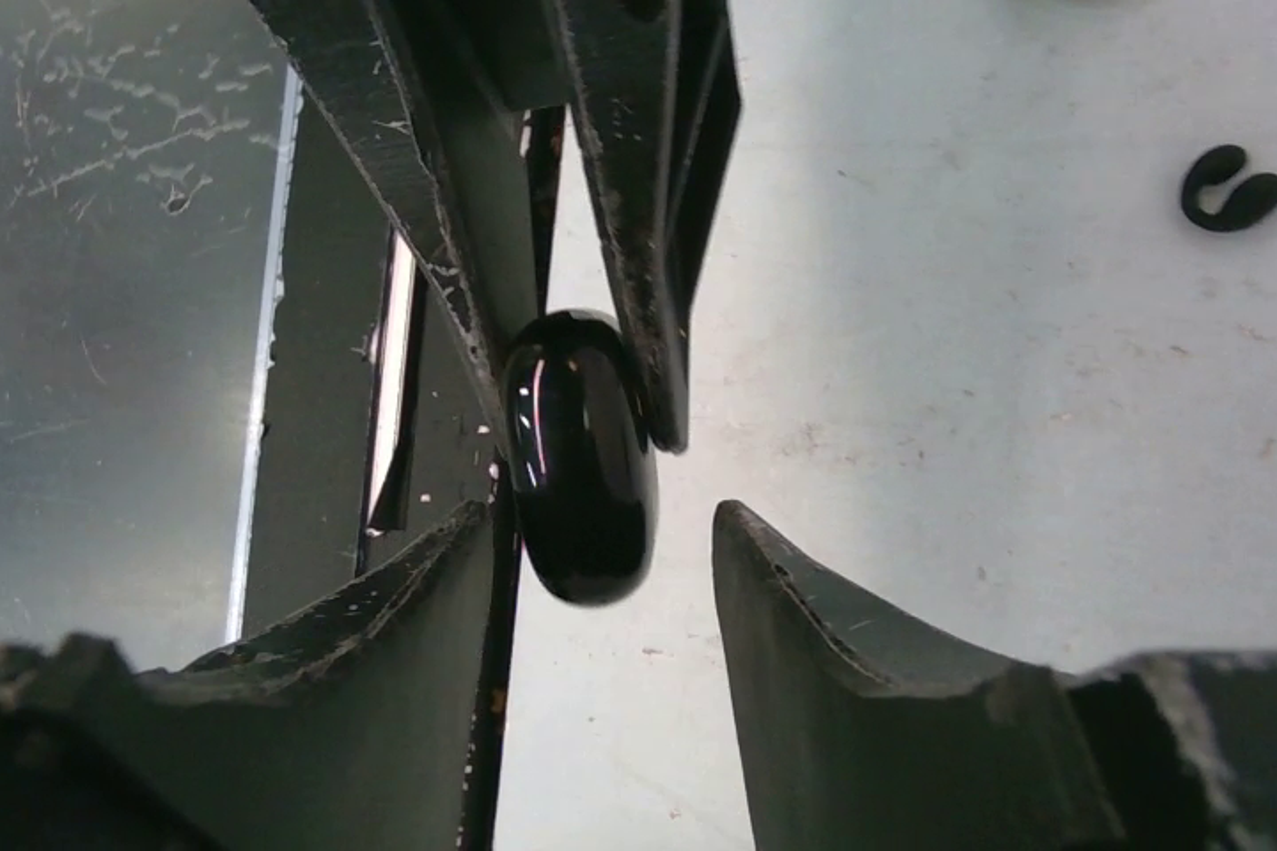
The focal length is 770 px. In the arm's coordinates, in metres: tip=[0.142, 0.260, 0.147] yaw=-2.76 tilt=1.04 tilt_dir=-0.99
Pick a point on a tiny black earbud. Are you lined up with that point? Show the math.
Tiny black earbud: pixel (1256, 195)
Spot straight below the gripper: (598, 518)
Error right in the picture ≈ 0.166 m
Error up in the picture ≈ 0.095 m
Picture right, in the arm's axes = (cos(yaw), sin(yaw)) = (cos(-2.76), sin(-2.76)) = (-0.928, -0.372)
Picture up, in the arm's axes = (-sin(yaw), cos(yaw)) = (0.372, -0.928)
Move = error right × picture right + error up × picture up = 0.166 × (-0.928, -0.372) + 0.095 × (0.372, -0.928) = (-0.119, -0.150) m
New position = tip + move = (0.142, 0.260) + (-0.119, -0.150) = (0.023, 0.110) m
Distance to move = √((-0.119)² + (-0.150)²) = 0.191 m
Lined up (within 0.02 m)? 0.191 ≥ 0.02, so no
